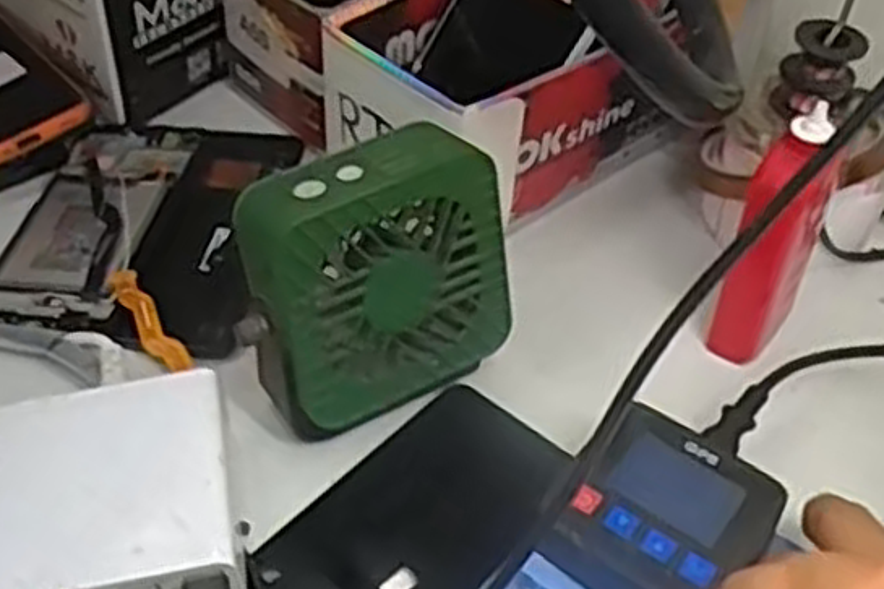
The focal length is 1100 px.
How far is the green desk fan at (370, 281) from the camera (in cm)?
43.2
